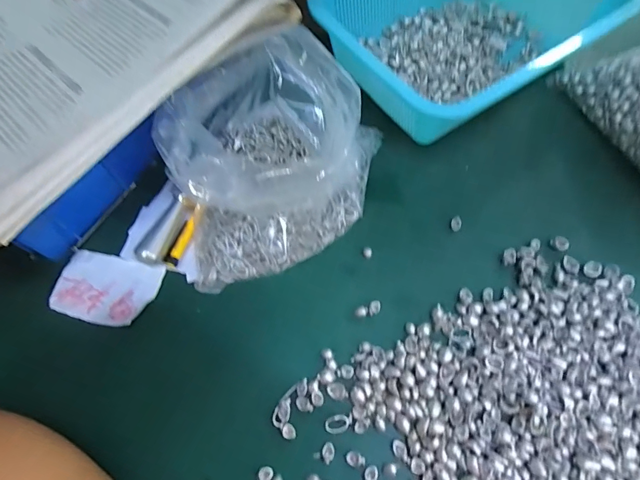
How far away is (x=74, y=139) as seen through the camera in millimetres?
235

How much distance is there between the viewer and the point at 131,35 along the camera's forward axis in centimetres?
26.5

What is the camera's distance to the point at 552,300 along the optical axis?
0.965 ft

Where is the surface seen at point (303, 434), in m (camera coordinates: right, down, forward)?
(-0.011, 0.129, 0.258)

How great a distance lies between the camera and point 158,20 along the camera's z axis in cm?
26.2

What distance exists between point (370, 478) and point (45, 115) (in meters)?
0.308

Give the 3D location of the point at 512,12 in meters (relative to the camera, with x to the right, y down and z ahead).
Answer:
(0.214, -0.253, 0.432)

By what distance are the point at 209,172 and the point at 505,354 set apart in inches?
9.58

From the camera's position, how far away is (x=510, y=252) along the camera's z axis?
312 millimetres

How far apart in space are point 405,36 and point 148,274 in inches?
13.56

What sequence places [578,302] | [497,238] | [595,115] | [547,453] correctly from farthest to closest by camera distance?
[595,115] > [497,238] > [578,302] > [547,453]

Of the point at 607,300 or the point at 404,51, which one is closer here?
the point at 607,300

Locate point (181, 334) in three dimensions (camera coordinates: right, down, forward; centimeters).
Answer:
(-10.4, 7.1, 29.2)

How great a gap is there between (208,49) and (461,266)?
247 mm

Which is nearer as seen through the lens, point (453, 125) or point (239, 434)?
point (239, 434)

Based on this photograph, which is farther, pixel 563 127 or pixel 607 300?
pixel 563 127

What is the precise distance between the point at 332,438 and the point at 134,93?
255mm

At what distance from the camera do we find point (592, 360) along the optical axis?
0.274 metres

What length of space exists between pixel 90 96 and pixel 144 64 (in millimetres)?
39

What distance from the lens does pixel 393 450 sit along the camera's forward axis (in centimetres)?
25.3

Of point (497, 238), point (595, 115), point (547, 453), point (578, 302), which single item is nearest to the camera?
point (547, 453)

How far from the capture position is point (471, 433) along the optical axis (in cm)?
25.5

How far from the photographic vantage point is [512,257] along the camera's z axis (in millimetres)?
310
